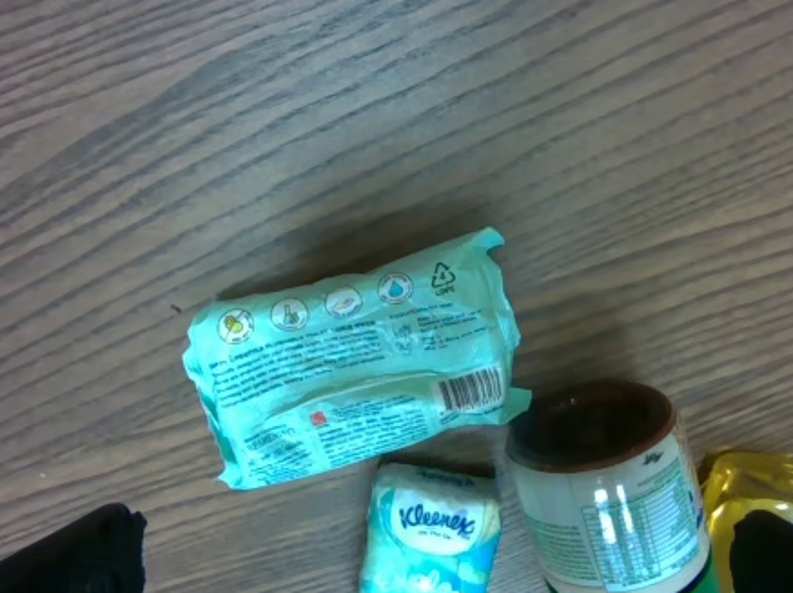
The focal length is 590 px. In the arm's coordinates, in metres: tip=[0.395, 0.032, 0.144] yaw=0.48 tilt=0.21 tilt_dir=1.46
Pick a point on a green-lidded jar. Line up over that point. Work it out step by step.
Green-lidded jar: pixel (596, 450)
Spot straight below the gripper: (414, 331)
Error right in the picture ≈ 0.059 m
Error up in the picture ≈ -0.035 m
Picture right, in the arm's axes = (cos(yaw), sin(yaw)) = (cos(0.48), sin(0.48)) = (0.887, 0.462)
Picture up, in the arm's axes = (-sin(yaw), cos(yaw)) = (-0.462, 0.887)
Move = error right × picture right + error up × picture up = 0.059 × (0.887, 0.462) + (-0.035) × (-0.462, 0.887) = (0.069, -0.004) m
New position = tip + move = (0.395, 0.032) + (0.069, -0.004) = (0.464, 0.028) m
Distance to move = √(0.069² + (-0.004)²) = 0.069 m
Lined up before moving (within 0.02 m)? 0.069 ≥ 0.02, so no
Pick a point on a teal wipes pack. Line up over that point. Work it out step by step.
Teal wipes pack: pixel (434, 517)
Spot straight below the gripper: (414, 331)
Error right in the picture ≈ 0.006 m
Error up in the picture ≈ -0.074 m
Picture right, in the arm's axes = (cos(yaw), sin(yaw)) = (cos(0.48), sin(0.48)) = (0.887, 0.462)
Picture up, in the arm's axes = (-sin(yaw), cos(yaw)) = (-0.462, 0.887)
Move = error right × picture right + error up × picture up = 0.006 × (0.887, 0.462) + (-0.074) × (-0.462, 0.887) = (0.040, -0.063) m
New position = tip + move = (0.395, 0.032) + (0.040, -0.063) = (0.435, -0.031) m
Distance to move = √(0.040² + (-0.063)²) = 0.075 m
Lined up before moving (within 0.02 m)? 0.075 ≥ 0.02, so no
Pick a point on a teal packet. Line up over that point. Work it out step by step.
Teal packet: pixel (351, 363)
Spot straight below the gripper: (414, 331)
Error right in the picture ≈ -0.023 m
Error up in the picture ≈ -0.012 m
Picture right, in the arm's axes = (cos(yaw), sin(yaw)) = (cos(0.48), sin(0.48)) = (0.887, 0.462)
Picture up, in the arm's axes = (-sin(yaw), cos(yaw)) = (-0.462, 0.887)
Move = error right × picture right + error up × picture up = -0.023 × (0.887, 0.462) + (-0.012) × (-0.462, 0.887) = (-0.015, -0.021) m
New position = tip + move = (0.395, 0.032) + (-0.015, -0.021) = (0.380, 0.011) m
Distance to move = √((-0.015)² + (-0.021)²) = 0.026 m
Lined up before moving (within 0.02 m)? 0.026 ≥ 0.02, so no
